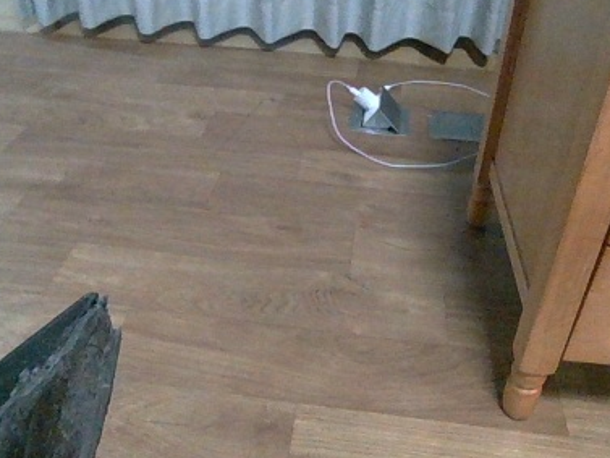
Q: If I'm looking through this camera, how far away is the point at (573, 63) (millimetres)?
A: 556 millimetres from the camera.
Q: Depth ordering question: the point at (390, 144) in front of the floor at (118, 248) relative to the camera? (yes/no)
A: No.
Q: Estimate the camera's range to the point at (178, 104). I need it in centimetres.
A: That's 132.0 centimetres.
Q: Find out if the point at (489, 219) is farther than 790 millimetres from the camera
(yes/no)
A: Yes.
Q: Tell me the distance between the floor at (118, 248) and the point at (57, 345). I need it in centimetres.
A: 91.0 centimetres or so.
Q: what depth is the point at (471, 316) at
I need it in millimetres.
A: 867 millimetres or so.
